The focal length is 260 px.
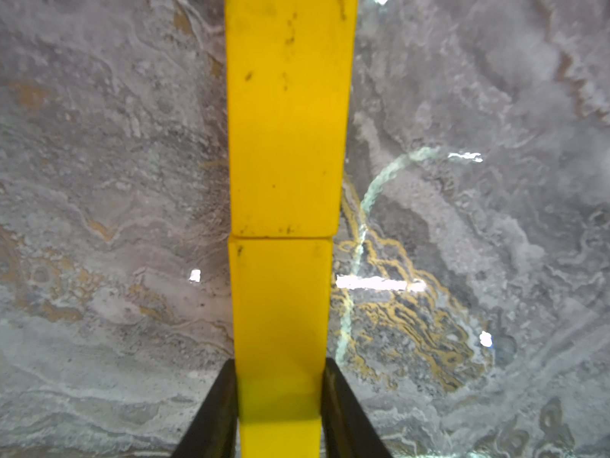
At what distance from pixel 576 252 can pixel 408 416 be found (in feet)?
0.29

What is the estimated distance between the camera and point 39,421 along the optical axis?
0.10 meters

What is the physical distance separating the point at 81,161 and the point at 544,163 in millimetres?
148

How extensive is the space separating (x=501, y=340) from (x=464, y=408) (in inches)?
1.38

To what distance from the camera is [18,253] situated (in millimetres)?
75

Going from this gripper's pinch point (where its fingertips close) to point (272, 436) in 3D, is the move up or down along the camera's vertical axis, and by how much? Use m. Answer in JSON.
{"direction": "down", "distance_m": 0.019}

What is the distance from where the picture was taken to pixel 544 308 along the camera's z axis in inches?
4.36

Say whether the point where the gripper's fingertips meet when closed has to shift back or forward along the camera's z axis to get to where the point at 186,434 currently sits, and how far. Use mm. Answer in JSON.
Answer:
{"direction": "back", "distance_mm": 35}

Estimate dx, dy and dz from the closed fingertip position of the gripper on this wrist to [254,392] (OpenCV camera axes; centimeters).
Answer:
(-0.7, 0.1, -1.2)

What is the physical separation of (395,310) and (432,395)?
0.05m

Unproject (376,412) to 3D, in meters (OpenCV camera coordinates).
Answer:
(0.031, 0.075, 0.117)

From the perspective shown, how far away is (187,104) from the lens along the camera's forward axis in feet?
0.23

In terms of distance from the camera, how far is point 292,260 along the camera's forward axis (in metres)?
0.07

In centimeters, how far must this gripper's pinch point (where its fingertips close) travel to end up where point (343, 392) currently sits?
2.8

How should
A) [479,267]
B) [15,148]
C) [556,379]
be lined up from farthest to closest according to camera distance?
[556,379] → [479,267] → [15,148]

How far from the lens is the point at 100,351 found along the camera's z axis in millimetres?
90

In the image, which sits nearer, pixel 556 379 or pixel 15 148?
pixel 15 148

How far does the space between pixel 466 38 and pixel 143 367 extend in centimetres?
15.0

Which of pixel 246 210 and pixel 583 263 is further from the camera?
pixel 583 263

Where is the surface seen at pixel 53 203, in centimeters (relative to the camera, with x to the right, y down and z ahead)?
(-7.9, -0.7, 7.3)

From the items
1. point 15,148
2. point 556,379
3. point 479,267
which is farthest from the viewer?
point 556,379

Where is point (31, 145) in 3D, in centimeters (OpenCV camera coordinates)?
(-8.1, -2.3, 6.7)

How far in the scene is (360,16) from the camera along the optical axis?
0.233 feet

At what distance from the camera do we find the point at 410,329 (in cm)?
10.6

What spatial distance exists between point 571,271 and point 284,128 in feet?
0.39

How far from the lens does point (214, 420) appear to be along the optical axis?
6.5cm

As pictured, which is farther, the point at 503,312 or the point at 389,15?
the point at 503,312
